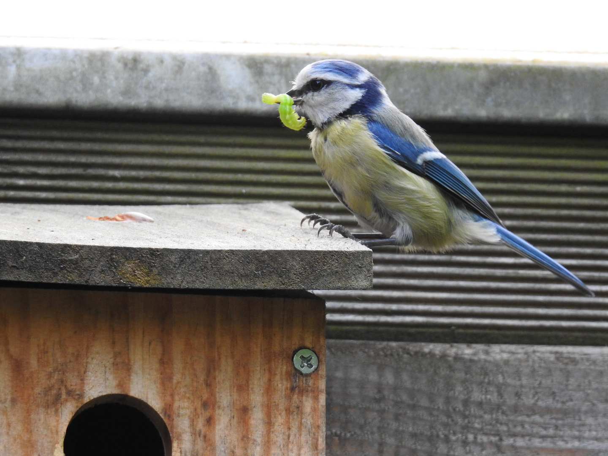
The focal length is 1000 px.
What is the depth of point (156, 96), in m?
0.291
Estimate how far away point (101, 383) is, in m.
0.230
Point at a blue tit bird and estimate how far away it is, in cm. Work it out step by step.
Pixel: (394, 171)
Edge pixels: (294, 81), (591, 295)
Span in the image = √((591 − 294)² + (295 − 81)²) = 366 px
Actual span ≈ 10.7 cm
Distance = focal length × actual span ÷ span in the image = 1000 × 10.7 ÷ 366 = 29.2 cm
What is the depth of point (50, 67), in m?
0.288
